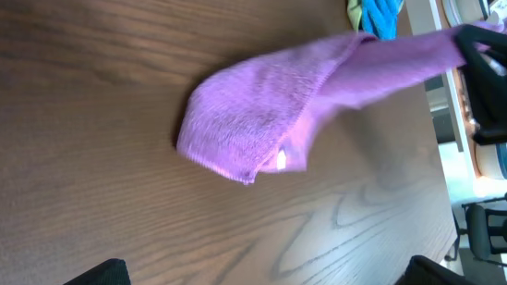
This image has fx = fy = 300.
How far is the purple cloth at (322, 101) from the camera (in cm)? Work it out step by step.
Physical size: about 25.8 cm
Opposite edges: (177, 141), (463, 63)
Size in pixels = sqrt((463 - 177)^2 + (141 - 63)^2) = 296 px
Depth = focal length * physical size / size in pixels = 300 * 25.8 / 296 = 26.1 cm
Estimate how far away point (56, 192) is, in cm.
21.5
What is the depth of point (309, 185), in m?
0.415
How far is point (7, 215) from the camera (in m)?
0.195
